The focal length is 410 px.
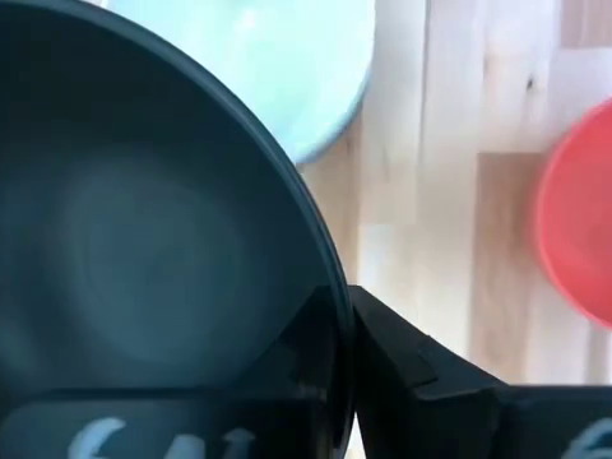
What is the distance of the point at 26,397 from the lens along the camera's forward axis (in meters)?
0.140

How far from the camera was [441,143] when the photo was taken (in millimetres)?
309

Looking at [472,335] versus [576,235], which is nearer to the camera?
[576,235]

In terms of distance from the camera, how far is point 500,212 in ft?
1.019

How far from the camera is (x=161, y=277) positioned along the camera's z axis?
13.8 cm

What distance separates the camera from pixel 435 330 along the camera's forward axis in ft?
1.061

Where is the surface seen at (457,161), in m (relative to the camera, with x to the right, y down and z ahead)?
(0.112, -0.051, 0.309)

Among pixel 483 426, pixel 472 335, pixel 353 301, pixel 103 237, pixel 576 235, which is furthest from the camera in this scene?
pixel 472 335

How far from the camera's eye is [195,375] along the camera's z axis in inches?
5.49

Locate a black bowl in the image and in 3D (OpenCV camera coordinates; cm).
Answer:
[93,256], at (-7.3, 0.9, 13.9)

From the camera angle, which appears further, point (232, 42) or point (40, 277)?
point (232, 42)

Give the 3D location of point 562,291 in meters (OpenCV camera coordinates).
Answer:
(0.165, 0.040, 0.265)

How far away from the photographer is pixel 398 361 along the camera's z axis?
0.066 metres

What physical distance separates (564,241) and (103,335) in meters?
0.300

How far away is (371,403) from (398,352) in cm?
1.6

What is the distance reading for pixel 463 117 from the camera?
1.003 feet

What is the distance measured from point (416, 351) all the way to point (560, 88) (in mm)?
307

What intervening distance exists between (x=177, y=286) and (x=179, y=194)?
3.1 centimetres
